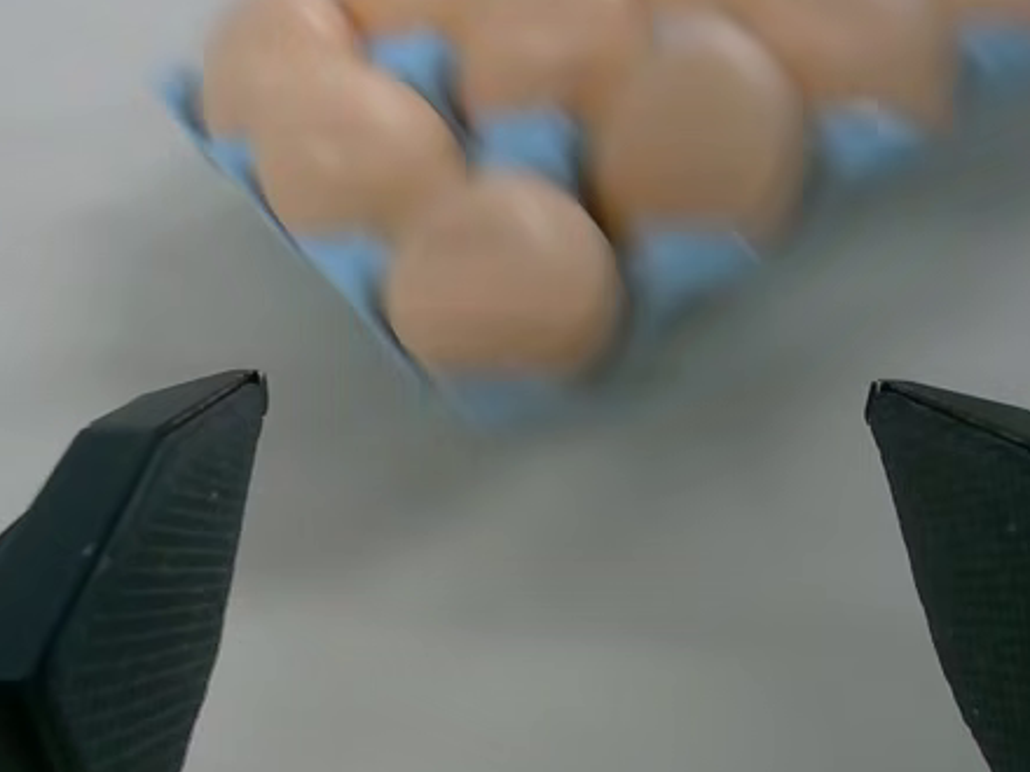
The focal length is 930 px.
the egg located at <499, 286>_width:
3.9 centimeters.
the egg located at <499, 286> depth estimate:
15.4 centimeters.
